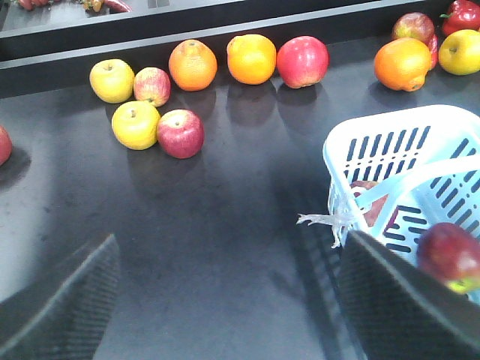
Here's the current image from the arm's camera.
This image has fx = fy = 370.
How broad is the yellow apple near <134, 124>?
7.2 cm.
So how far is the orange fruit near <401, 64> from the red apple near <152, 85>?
43.3 cm.
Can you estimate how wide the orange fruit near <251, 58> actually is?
8.9 cm.
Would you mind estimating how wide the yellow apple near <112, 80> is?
7.5 cm.
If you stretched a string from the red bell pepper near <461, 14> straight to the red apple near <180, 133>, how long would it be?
59.7 cm.
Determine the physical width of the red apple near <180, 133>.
7.4 cm.
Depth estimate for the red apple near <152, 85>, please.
66.8 cm.
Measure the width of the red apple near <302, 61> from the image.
9.3 cm.
